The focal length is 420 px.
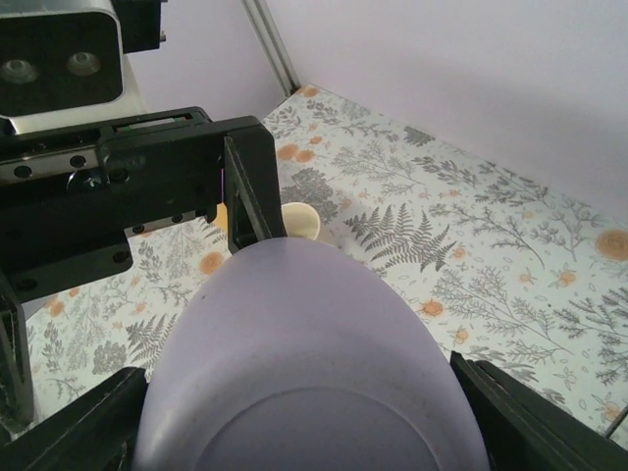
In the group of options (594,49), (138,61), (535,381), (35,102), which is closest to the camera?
(35,102)

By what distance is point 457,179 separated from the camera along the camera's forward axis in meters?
0.594

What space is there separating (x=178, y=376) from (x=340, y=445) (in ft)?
0.101

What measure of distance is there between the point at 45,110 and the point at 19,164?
0.028m

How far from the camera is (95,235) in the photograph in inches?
7.21

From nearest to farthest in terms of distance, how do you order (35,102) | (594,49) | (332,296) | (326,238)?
(332,296) < (35,102) < (594,49) < (326,238)

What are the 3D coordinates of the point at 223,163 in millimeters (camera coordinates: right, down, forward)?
(-40, -32, 185)

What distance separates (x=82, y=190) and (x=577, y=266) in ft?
1.620

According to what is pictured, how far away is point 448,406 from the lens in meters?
0.074

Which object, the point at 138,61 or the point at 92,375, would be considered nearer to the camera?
the point at 92,375

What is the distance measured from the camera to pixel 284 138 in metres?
0.771

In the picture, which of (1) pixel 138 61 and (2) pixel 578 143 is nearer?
(2) pixel 578 143

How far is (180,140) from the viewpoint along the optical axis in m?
0.167

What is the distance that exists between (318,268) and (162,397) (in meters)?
0.045

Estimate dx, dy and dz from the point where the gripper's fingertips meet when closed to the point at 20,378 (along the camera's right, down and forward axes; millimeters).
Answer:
(-87, 8, 27)

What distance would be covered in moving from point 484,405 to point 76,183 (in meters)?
0.164

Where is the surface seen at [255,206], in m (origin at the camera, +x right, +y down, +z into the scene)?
(-0.023, -0.011, 0.164)

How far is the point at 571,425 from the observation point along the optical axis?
65mm

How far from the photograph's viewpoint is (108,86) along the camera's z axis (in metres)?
0.145

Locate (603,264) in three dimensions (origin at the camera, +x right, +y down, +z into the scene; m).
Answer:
(0.315, 0.032, 0.465)

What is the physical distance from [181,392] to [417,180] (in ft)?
1.911

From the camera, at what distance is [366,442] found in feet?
0.234

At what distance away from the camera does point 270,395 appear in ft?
0.227

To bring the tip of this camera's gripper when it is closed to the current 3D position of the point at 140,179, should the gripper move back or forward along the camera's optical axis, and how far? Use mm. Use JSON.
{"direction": "forward", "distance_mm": 77}

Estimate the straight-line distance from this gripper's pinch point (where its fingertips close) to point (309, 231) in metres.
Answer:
0.471

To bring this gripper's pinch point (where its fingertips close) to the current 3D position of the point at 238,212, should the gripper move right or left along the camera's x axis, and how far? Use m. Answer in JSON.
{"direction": "left", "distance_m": 0.031}

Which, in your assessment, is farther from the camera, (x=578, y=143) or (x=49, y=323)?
(x=49, y=323)
